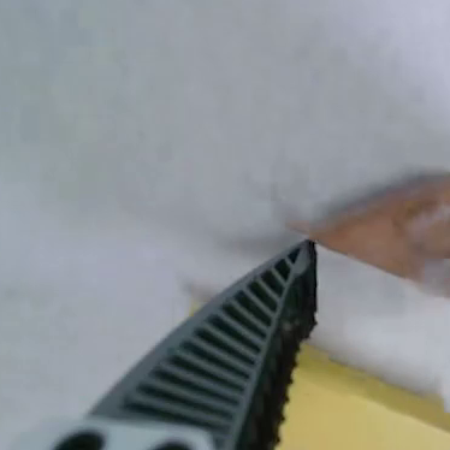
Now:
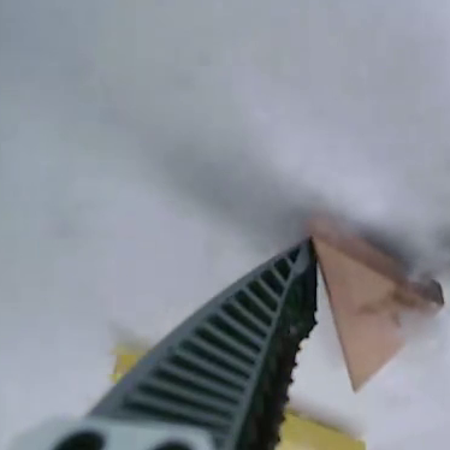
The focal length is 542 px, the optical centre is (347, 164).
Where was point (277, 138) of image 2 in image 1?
[395, 15]
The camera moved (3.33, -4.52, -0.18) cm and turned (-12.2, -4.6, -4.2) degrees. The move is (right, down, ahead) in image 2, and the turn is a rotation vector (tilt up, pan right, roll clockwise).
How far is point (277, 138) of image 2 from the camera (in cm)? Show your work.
In image 1: (395, 15)
Lens distortion: small
Without the rotation = (395, 15) rotated by (12.2, 4.6, 4.2) degrees = (462, -115)
Disparity in y = -115 - 138 = -253 px
Pixels from centre = -115 - 164 = -279 px
Depth = (focal length * move down - pixels from centre * move ahead) / disparity = (542 * (-4.52) - (-279) * (-0.18)) / (-253) = (-2449.84 - 50.22) / (-253) = -2500.06 / (-253) = 9.9 cm
